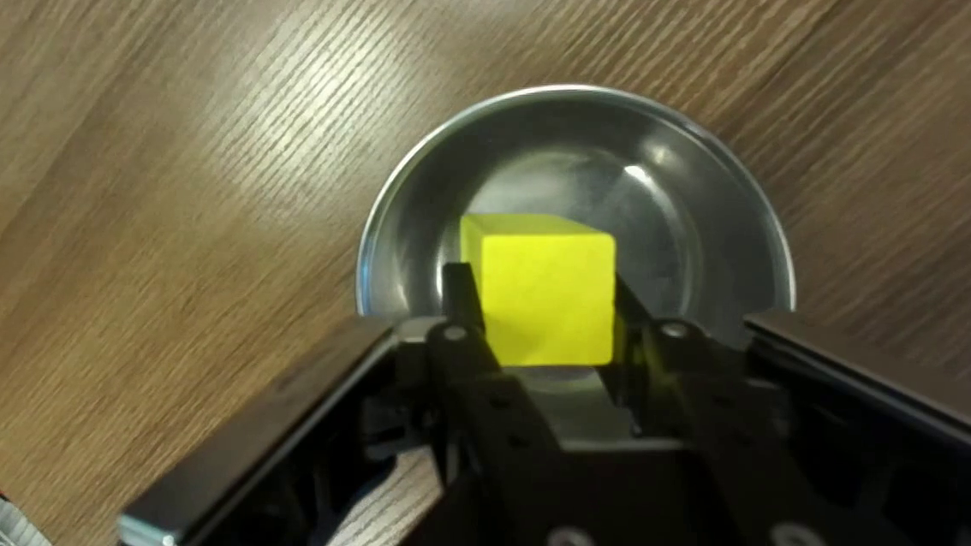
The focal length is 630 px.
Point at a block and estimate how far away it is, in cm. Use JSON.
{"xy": [546, 299], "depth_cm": 14.9}
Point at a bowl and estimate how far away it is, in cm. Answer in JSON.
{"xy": [696, 211], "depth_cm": 20.9}
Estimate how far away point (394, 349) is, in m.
0.13
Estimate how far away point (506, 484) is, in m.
0.08
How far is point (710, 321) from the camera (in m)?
0.21
